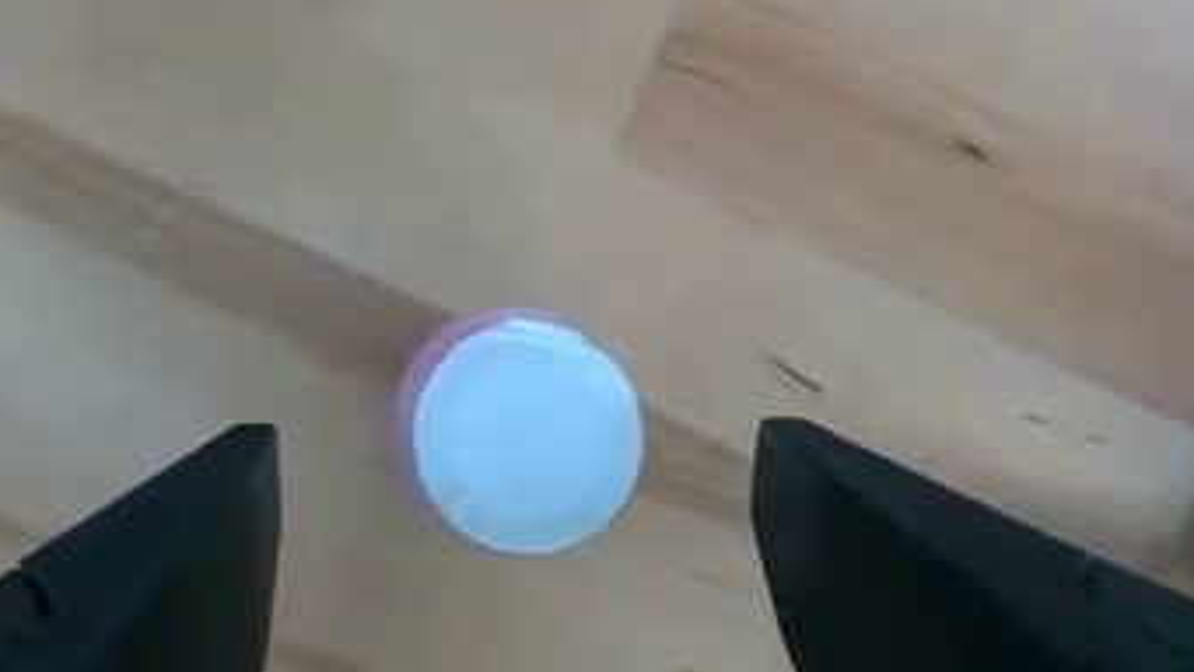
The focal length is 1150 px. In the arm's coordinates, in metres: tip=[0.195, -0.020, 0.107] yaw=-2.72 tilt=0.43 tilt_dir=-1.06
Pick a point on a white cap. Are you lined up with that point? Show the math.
White cap: at (523, 414)
Going straight down, the gripper lands at: (533, 466)
Error right in the image ~ -0.001 m
Error up in the image ~ 0.006 m
Image right, in the arm's axes = (cos(yaw), sin(yaw)) = (cos(-2.72), sin(-2.72)) = (-0.912, -0.409)
Image up, in the arm's axes = (-sin(yaw), cos(yaw)) = (0.409, -0.912)
Move = error right * image right + error up * image up = -0.001 * (-0.912, -0.409) + 0.006 * (0.409, -0.912) = (0.003, -0.005) m
Target = tip + move = (0.195, -0.020) + (0.003, -0.005) = (0.198, -0.025) m
Distance to move = sqrt(0.003**2 + (-0.005)**2) = 0.006 m
Lined up (within 0.02 m)? 0.006 < 0.02, so yes
